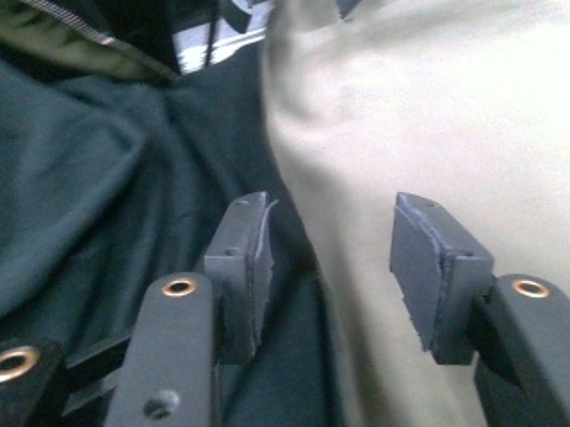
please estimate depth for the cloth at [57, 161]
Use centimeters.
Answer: The estimated depth of the cloth at [57, 161] from the camera is 23.1 cm.
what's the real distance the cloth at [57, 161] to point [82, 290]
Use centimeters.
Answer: Taking depth into account, the cloth at [57, 161] and point [82, 290] are 8.3 cm apart.
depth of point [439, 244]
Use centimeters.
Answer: The z-distance from the camera to point [439, 244] is 7.8 cm.
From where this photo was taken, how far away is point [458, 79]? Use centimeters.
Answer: The depth of point [458, 79] is 16.9 cm.
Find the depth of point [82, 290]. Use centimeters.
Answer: The distance from the camera to point [82, 290] is 19.8 cm.
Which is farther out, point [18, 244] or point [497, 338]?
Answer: Between point [18, 244] and point [497, 338], the object deeper in the scene is point [18, 244].
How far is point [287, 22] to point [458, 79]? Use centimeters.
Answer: Measured point to point, point [287, 22] and point [458, 79] are 9.2 cm apart.
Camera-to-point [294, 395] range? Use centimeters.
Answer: The image puts point [294, 395] at a depth of 20.5 cm.
